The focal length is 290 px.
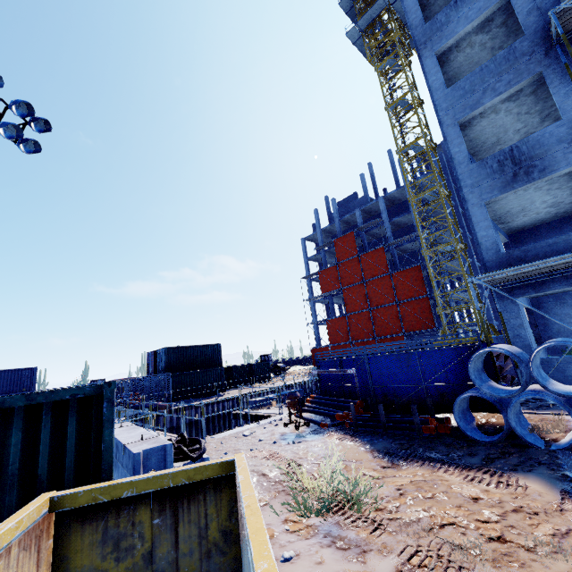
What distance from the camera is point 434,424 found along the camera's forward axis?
8.05 m

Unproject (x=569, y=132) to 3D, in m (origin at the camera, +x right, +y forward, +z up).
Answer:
(9.86, 9.94, 5.33)

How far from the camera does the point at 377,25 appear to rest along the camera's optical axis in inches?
1139

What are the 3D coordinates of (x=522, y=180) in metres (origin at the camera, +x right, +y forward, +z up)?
(8.92, 10.79, 4.00)

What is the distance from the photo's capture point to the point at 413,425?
834cm

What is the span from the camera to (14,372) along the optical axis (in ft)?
97.6

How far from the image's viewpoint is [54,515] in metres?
2.64

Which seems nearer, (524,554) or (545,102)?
(524,554)

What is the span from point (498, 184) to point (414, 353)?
25.0 feet

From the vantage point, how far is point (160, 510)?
111 inches

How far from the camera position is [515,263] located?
10.7m

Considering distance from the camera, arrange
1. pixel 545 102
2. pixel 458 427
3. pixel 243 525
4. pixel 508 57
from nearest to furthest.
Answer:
pixel 243 525, pixel 458 427, pixel 508 57, pixel 545 102

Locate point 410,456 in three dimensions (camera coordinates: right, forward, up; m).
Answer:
(3.13, 7.18, -4.28)

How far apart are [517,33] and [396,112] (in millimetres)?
16770

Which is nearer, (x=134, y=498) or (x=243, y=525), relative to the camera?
(x=243, y=525)

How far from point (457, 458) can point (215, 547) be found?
632cm

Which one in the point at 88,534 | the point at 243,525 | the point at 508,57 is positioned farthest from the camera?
the point at 508,57

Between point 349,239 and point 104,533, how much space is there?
42.7 m

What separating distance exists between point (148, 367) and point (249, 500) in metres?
33.2

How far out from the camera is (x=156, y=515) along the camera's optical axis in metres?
2.81

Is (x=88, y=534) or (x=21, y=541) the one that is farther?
(x=88, y=534)

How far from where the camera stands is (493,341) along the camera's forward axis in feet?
64.8

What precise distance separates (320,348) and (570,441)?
3974 centimetres
